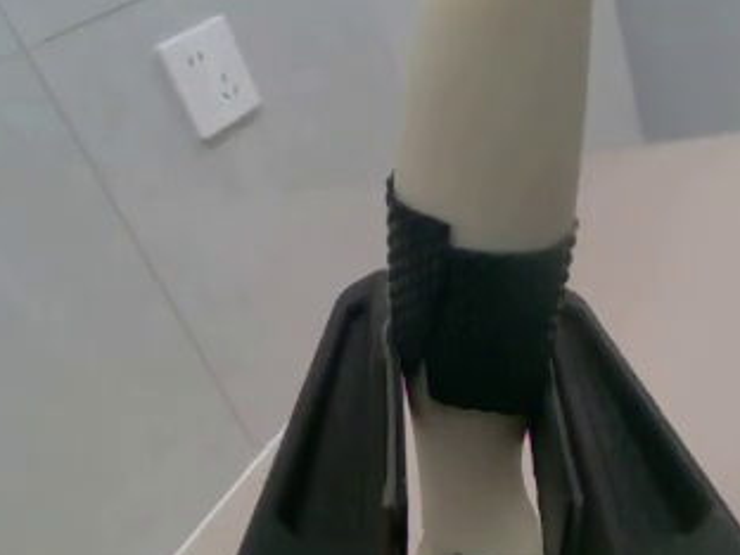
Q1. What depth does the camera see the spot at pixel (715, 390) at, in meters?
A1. 0.630 m

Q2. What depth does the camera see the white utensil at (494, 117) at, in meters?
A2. 0.076 m

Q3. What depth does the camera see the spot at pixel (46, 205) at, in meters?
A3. 0.576 m

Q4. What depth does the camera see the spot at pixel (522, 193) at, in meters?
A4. 0.080 m

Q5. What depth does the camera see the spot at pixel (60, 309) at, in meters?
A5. 0.580 m

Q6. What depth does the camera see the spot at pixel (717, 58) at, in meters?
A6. 1.804 m

